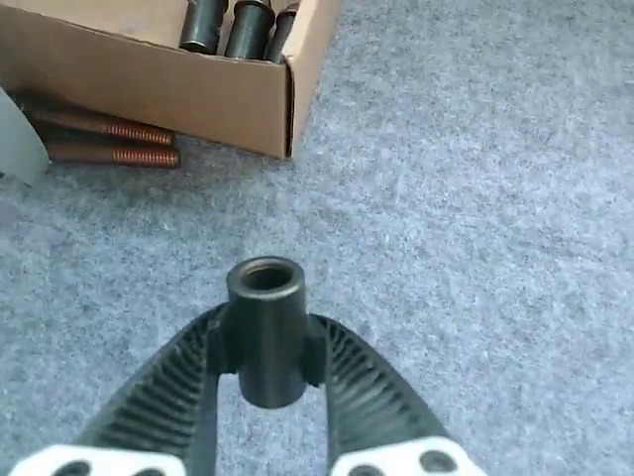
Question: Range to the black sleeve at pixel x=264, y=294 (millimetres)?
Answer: Estimated at 103 mm.

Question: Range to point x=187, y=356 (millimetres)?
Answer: Estimated at 102 mm.

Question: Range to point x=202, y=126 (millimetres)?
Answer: Estimated at 192 mm.

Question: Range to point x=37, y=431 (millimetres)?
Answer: Estimated at 169 mm.

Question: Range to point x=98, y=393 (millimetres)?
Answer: Estimated at 175 mm.

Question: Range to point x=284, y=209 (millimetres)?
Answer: Estimated at 206 mm.

